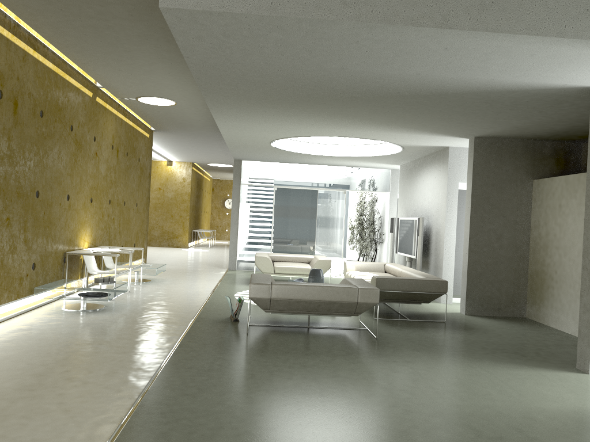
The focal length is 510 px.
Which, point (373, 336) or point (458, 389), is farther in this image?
point (373, 336)

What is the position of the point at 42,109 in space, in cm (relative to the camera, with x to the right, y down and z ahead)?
(-314, -139, 636)

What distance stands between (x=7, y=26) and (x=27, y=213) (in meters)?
2.09

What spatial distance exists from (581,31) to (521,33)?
17.4 inches

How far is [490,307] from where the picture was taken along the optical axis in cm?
775

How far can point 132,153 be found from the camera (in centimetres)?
1072

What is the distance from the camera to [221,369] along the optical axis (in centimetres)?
434

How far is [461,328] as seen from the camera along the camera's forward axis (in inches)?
263

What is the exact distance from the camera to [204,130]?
12.0 meters

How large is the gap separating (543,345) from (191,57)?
4.96m

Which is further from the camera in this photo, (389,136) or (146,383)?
(389,136)

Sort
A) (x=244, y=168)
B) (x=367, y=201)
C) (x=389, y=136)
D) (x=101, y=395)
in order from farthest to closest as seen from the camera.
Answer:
1. (x=367, y=201)
2. (x=244, y=168)
3. (x=389, y=136)
4. (x=101, y=395)

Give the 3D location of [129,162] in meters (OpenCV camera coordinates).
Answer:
(-3.42, -1.21, 10.54)

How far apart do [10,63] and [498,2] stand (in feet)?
16.1

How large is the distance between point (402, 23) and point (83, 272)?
6.53 m

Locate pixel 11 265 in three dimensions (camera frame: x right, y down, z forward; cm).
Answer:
(-321, 50, 577)

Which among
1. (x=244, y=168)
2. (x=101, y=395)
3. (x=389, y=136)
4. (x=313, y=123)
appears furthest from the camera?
(x=244, y=168)

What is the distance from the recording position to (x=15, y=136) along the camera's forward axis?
5.71 metres

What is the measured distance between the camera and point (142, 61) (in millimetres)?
6813

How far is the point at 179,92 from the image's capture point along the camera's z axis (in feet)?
27.6

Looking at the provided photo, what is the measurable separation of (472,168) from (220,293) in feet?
14.7

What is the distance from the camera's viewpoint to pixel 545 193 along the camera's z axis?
24.3ft

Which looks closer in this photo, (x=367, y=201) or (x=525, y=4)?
(x=525, y=4)
